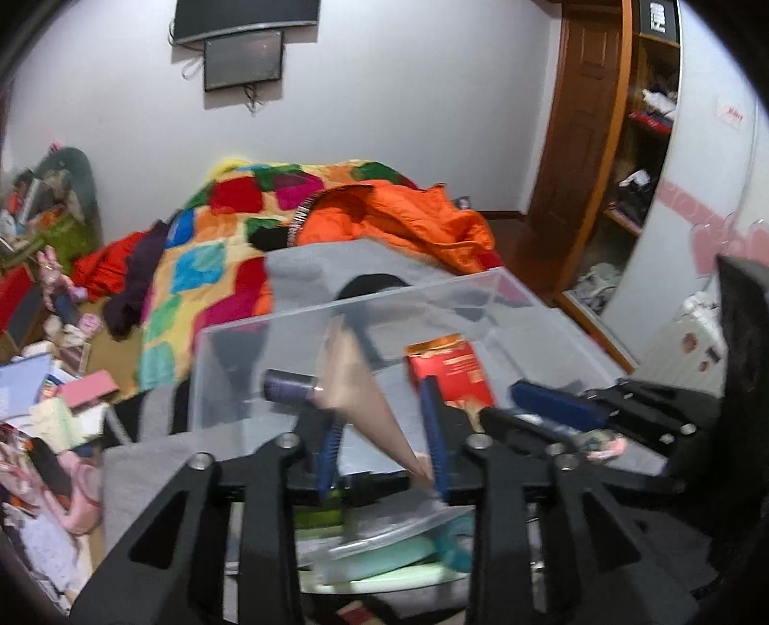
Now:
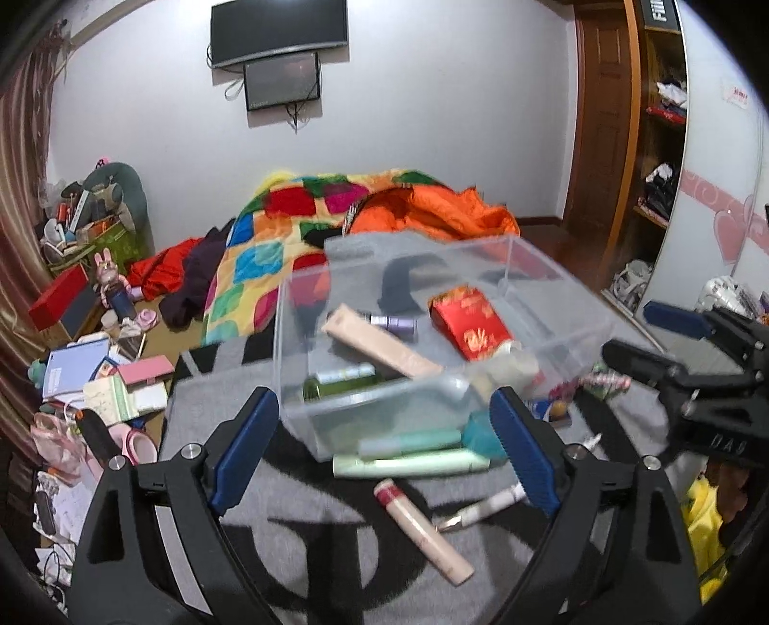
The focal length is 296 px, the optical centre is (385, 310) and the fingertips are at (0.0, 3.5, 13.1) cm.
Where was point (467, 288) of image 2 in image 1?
[455, 341]
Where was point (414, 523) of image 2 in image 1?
out of view
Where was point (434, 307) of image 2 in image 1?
[410, 359]
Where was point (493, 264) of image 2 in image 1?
[472, 302]
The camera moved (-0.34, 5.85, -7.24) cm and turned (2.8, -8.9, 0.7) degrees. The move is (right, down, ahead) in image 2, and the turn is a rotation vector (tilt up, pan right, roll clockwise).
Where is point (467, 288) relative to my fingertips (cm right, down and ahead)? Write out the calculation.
Same point in image 1: (455, 341)
Lens distortion: small
With the camera's turn undone = (455, 341) rotated by (-2.8, 8.9, -0.7) degrees = (507, 357)
Parallax in y = 357 - 288 = 69 px
Pixels from centre = 357 - 310 = 47 px
Depth = (focal length * move down - pixels from centre * move ahead) / parallax = (296 * 5.85 - 47 * (-7.24)) / 69 = (1731.6 - (-340.28)) / 69 = 2071.88 / 69 = 30.0 cm
Right of the camera: about 8.6 cm
Down from the camera: about -2.3 cm
From the fingertips = (right, down, depth) - fingertips = (8.6, -2.3, 30.0) - (0.0, 3.5, 13.1) = (8.6, -5.8, 16.9) cm
Would the fingertips close on that exact spot? no
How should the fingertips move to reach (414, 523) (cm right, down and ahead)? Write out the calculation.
Same point in image 1: out of view, so can't triangulate
Depth: about 14.2 cm
Right of the camera: about 1.7 cm
Down from the camera: about 12.7 cm
From the fingertips = (right, down, depth) - fingertips = (1.7, 12.7, 14.2) - (0.0, 3.5, 13.1) = (1.7, 9.2, 1.1) cm
Would the fingertips close on that exact spot? no
